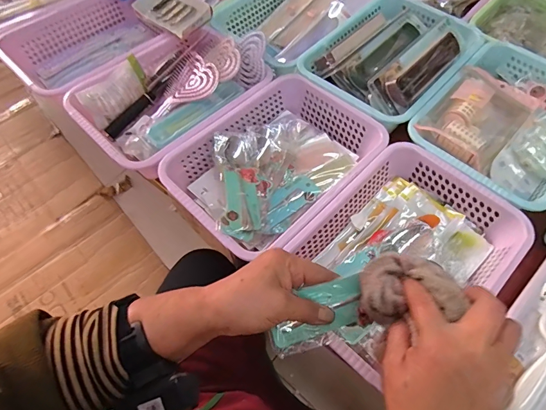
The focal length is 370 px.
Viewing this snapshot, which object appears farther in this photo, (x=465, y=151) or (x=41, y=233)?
(x=41, y=233)

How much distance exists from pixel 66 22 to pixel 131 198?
0.537 metres

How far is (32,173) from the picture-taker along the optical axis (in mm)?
1262

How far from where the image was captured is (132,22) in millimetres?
900

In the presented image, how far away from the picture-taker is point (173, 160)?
60.1cm

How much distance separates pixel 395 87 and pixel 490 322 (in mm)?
472

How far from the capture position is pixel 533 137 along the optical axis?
60.5cm

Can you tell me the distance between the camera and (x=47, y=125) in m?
1.289

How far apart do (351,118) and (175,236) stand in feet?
2.356

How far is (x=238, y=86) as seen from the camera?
71.8 centimetres

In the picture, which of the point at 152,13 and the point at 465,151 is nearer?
the point at 465,151

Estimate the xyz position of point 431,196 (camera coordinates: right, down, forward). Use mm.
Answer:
(267, -15, 621)

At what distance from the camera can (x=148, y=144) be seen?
0.622m

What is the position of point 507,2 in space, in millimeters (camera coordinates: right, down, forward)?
(528, -455, 830)

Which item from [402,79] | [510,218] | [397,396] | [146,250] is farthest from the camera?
[146,250]

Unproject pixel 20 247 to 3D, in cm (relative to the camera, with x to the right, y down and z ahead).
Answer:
(-75.1, 12.7, 110.1)

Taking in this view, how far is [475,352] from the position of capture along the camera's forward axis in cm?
27.2

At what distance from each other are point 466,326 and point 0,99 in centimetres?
165.7

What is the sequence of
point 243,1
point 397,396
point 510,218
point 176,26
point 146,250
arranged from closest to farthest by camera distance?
point 397,396, point 510,218, point 176,26, point 243,1, point 146,250

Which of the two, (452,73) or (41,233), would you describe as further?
(41,233)

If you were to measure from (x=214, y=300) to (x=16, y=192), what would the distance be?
1239 millimetres

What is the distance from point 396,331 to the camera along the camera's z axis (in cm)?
32.1

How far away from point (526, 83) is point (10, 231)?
4.534 feet
